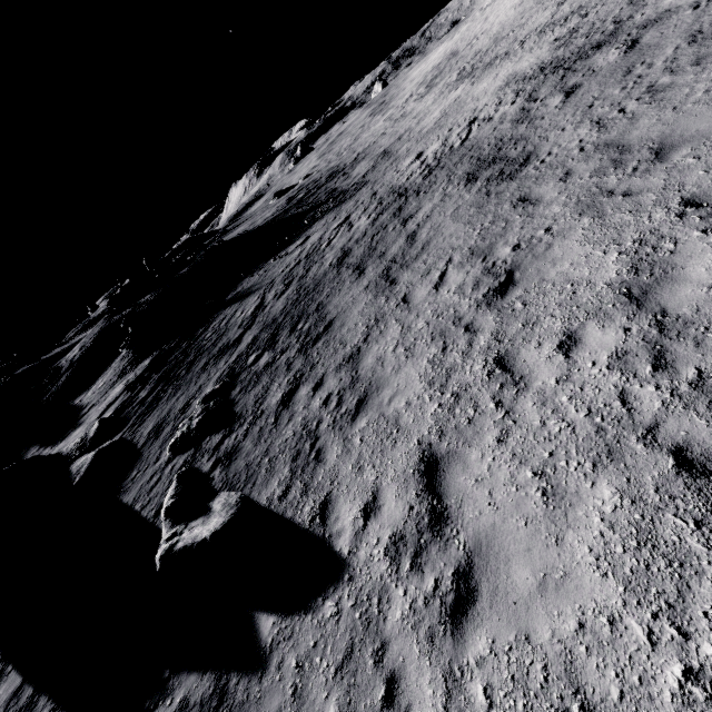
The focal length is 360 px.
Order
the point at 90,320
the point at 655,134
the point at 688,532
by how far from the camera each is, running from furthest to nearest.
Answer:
the point at 90,320 → the point at 655,134 → the point at 688,532

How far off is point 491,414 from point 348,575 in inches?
129

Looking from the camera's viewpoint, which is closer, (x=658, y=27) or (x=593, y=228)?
(x=593, y=228)

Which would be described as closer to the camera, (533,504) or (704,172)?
(533,504)

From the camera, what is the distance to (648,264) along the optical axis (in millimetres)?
5723

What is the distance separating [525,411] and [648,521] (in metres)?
1.95

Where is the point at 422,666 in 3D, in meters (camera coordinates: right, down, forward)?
(0.75, 3.50, 4.01)

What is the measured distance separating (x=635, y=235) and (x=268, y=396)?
9222 mm

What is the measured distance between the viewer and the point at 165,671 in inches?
235

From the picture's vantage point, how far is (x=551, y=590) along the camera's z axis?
3756mm

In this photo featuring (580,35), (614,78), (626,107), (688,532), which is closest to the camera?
(688,532)

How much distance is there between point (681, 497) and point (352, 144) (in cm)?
5989

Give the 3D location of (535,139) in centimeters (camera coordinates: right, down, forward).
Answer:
(587, -707, 1163)

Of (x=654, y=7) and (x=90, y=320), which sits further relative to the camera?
(x=90, y=320)

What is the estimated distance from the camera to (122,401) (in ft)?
60.0

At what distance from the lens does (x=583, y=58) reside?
45.5 feet

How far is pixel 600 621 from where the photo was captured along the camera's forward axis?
338cm

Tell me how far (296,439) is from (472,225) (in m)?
7.70

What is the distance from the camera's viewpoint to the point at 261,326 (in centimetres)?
1491

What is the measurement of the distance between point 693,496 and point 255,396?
9815 millimetres

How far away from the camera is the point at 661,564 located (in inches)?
133

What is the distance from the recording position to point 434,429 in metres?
6.14

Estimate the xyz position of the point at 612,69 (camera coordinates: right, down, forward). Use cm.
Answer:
(831, -928, 1153)
